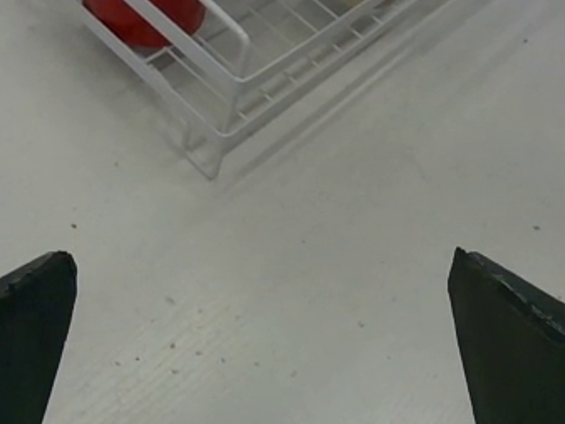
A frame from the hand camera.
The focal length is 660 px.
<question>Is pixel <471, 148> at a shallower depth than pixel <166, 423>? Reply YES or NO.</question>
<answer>NO</answer>
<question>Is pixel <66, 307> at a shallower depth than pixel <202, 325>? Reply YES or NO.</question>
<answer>YES</answer>
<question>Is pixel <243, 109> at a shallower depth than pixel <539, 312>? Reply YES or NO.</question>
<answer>NO</answer>
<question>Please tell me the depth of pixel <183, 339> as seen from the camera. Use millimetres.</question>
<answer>402 mm</answer>
